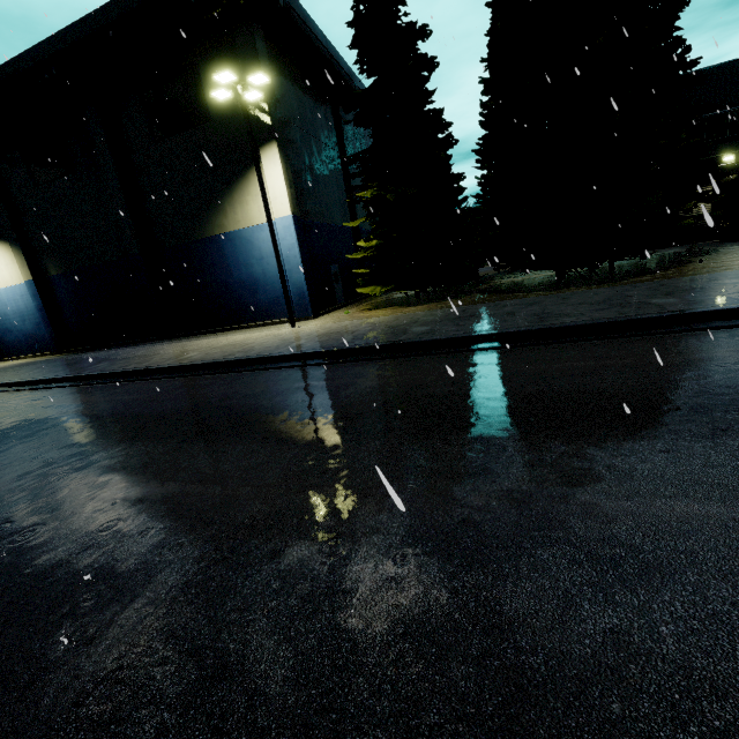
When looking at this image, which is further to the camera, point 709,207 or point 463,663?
point 709,207

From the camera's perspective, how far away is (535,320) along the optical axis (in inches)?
346

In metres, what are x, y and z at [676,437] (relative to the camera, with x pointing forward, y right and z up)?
(3.62, 3.00, -0.66)

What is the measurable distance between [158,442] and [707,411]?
24.0 feet

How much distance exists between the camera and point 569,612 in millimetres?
2117

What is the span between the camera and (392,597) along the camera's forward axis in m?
2.41

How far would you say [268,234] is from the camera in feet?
63.5

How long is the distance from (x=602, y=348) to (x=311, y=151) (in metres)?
21.1

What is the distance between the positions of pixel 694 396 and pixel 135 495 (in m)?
6.68

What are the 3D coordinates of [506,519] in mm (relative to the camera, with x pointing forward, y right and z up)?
(2932, 1086, -1186)

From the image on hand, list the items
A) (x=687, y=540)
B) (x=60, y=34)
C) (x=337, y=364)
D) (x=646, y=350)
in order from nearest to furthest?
(x=687, y=540) → (x=646, y=350) → (x=337, y=364) → (x=60, y=34)

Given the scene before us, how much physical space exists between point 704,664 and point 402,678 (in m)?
1.45

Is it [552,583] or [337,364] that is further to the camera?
[337,364]

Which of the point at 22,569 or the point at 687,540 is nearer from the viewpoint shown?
the point at 687,540

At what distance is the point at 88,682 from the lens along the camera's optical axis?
86.8 inches

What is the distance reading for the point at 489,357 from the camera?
7406 mm

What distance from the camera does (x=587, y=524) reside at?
2.73 m

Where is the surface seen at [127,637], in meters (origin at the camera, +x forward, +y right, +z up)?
(2.46, -1.61, -1.79)

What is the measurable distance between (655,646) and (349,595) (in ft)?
5.60

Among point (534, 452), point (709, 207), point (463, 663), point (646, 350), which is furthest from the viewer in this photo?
point (709, 207)

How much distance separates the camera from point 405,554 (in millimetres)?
2750

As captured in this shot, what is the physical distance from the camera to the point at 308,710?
6.11ft

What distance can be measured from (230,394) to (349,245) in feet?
68.4
